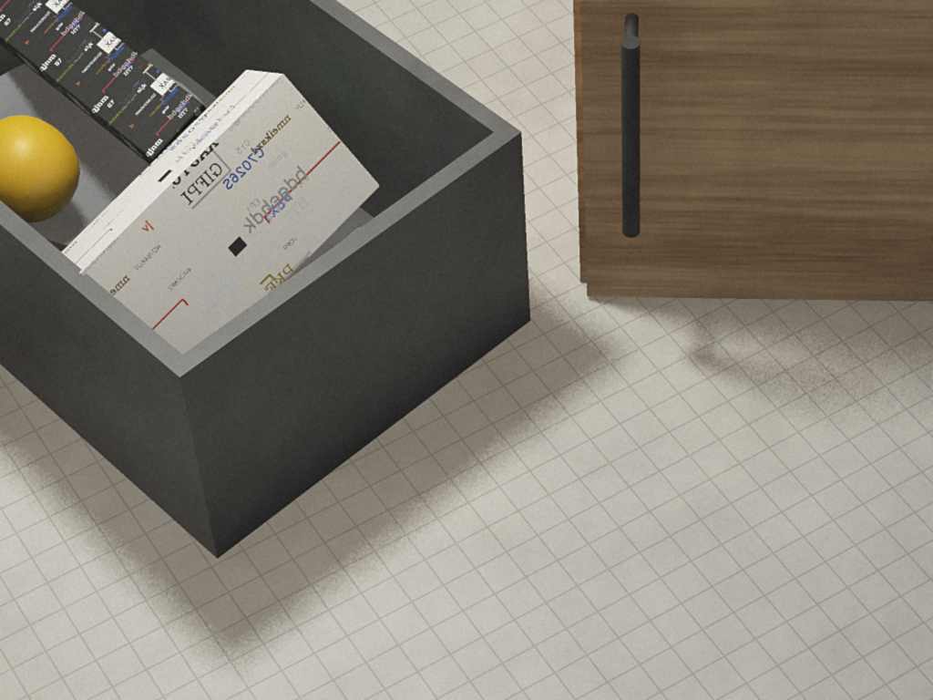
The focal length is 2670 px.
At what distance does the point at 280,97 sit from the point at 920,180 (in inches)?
15.25

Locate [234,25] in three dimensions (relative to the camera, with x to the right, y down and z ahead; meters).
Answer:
(-0.152, -0.212, 1.746)

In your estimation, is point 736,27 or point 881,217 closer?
point 736,27

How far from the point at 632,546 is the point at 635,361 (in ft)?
0.466

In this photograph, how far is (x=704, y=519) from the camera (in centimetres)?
158.6

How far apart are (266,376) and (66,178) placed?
0.626ft

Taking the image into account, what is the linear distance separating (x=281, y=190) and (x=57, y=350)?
0.169 m

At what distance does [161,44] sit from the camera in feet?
6.073

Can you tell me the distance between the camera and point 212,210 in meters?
1.534

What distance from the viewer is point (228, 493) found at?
1.554 metres

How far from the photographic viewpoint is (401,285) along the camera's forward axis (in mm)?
1563

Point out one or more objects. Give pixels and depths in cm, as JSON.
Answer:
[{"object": "box", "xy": [224, 211], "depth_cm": 153.7}]

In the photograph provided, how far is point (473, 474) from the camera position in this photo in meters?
1.616

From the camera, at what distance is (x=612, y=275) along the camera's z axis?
168.3 cm

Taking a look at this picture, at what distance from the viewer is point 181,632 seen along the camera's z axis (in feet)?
5.094

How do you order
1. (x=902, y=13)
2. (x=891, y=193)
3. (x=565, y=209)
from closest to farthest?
(x=902, y=13)
(x=891, y=193)
(x=565, y=209)

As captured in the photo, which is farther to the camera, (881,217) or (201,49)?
(201,49)

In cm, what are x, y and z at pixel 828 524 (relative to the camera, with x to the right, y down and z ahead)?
(21.4, 10.3, 157.9)
